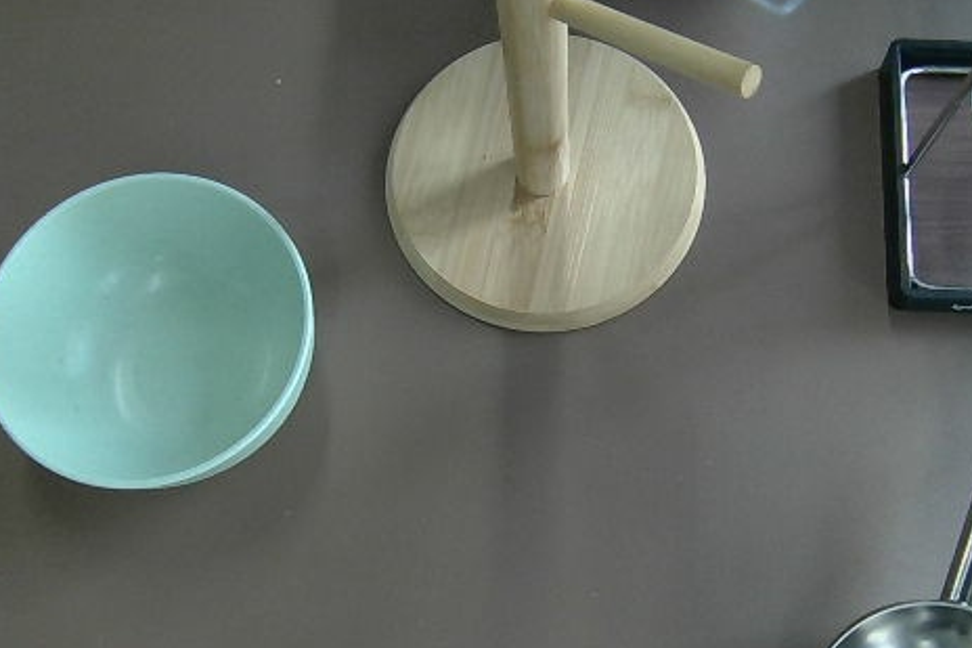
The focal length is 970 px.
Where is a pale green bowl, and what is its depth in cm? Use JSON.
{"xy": [145, 319], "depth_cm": 43.5}
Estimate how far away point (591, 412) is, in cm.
43.7
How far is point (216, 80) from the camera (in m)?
0.478
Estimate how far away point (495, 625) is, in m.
0.415
